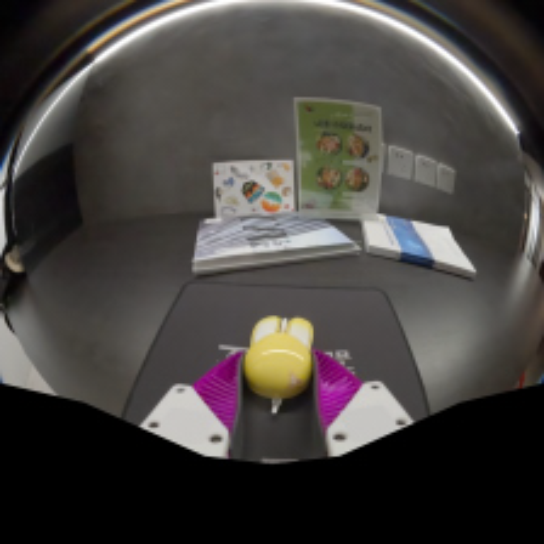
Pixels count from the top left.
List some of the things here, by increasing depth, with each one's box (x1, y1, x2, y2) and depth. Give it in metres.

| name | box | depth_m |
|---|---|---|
| black mouse pad | [124, 282, 427, 461] | 0.242 |
| white book | [192, 214, 362, 274] | 0.397 |
| green menu sign | [294, 97, 381, 219] | 0.409 |
| white book | [362, 214, 476, 277] | 0.412 |
| white wall socket | [415, 155, 437, 187] | 0.461 |
| white wall socket | [389, 146, 413, 180] | 0.464 |
| white book | [214, 160, 296, 216] | 0.518 |

